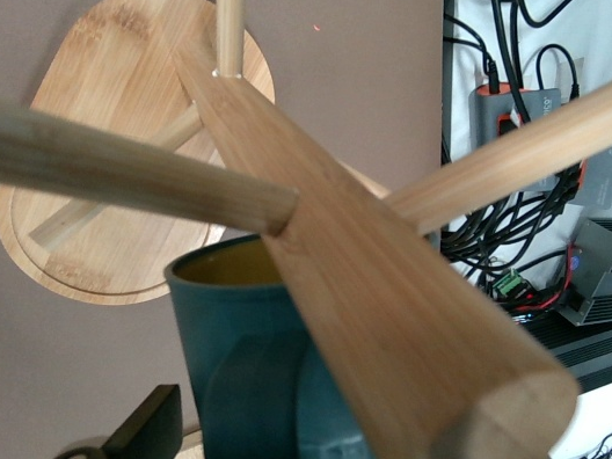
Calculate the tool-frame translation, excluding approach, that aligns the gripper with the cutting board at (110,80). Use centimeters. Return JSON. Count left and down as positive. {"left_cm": 12, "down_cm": -15}
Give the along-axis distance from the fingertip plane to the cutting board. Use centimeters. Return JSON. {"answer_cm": 11}
